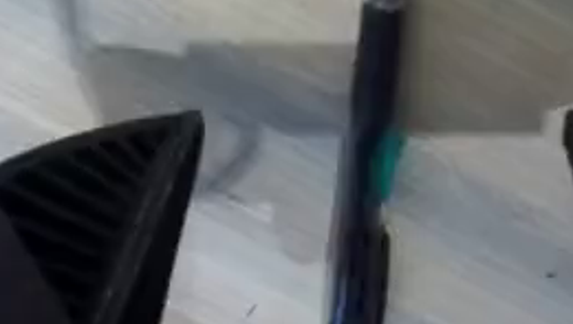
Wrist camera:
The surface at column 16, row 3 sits two hundred twenty millimetres from the camera.
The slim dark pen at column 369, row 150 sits two hundred eighteen millimetres from the camera.
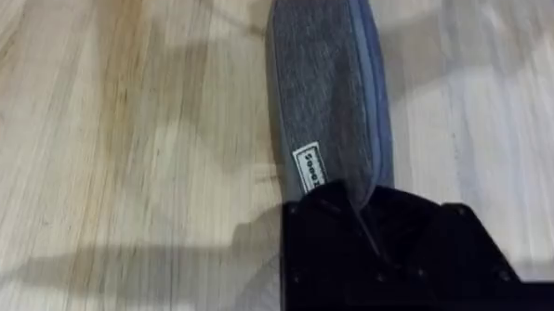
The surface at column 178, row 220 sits two hundred thirty-four millimetres from the camera.
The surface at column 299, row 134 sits two hundred twenty-five millimetres from the camera.
